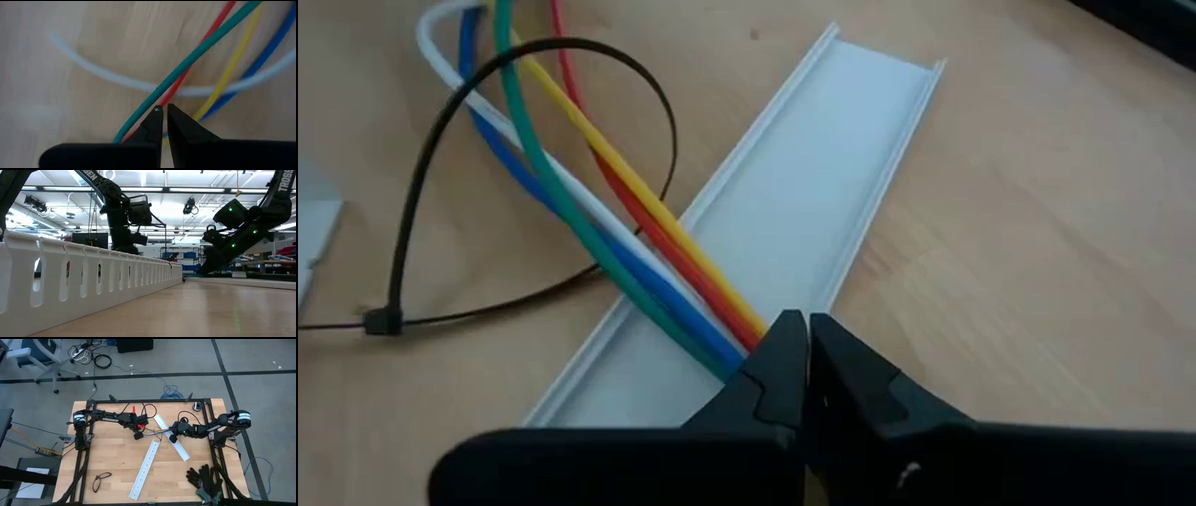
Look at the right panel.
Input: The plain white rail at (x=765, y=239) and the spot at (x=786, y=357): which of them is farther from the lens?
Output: the plain white rail at (x=765, y=239)
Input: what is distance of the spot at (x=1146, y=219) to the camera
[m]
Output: 0.159m
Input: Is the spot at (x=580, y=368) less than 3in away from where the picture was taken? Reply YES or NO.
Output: NO
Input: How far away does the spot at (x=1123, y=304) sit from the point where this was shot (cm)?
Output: 14.1cm
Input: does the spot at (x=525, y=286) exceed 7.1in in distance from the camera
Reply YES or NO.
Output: NO
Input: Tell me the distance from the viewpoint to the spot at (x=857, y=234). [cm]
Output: 15.1cm
